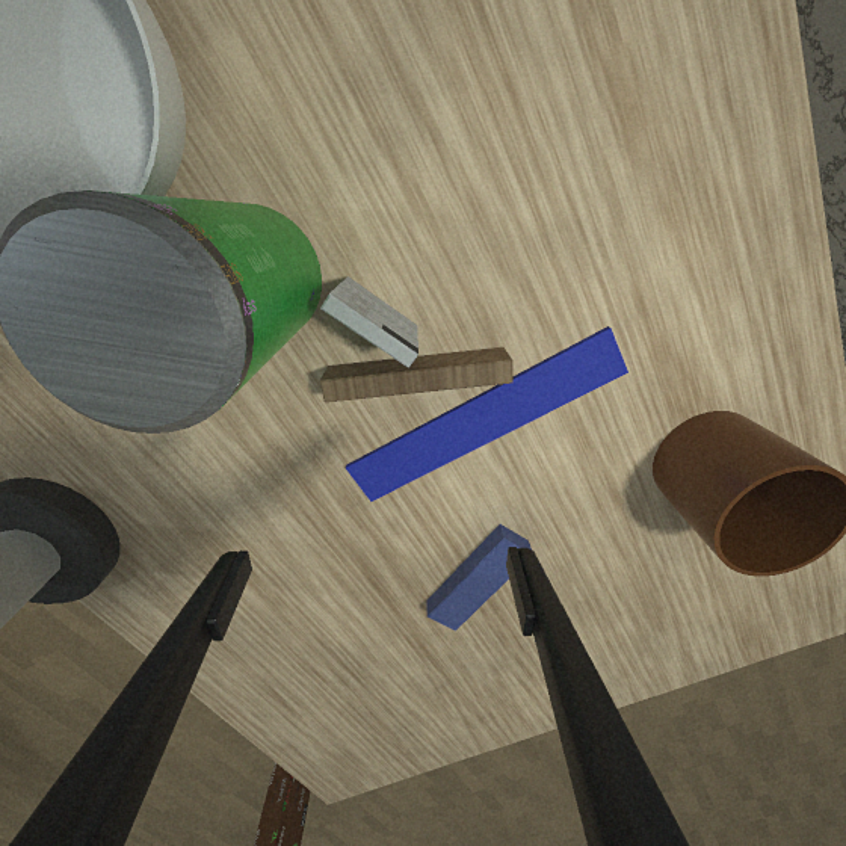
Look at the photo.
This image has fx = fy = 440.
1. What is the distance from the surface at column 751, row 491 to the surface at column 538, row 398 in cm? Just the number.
15.2
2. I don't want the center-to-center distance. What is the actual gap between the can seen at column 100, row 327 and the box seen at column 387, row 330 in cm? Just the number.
0.9
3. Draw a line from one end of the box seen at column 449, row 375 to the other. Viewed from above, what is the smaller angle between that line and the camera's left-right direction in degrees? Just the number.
6
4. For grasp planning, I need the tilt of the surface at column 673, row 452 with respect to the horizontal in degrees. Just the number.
88
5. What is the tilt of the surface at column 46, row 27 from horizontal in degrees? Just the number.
0
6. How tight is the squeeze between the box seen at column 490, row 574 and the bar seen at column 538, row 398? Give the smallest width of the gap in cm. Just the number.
6.1
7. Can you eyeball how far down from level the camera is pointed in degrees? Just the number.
65
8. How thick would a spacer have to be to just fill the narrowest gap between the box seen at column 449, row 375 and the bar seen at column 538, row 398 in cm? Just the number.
0.7
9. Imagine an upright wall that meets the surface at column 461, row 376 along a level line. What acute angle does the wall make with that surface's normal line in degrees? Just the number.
0
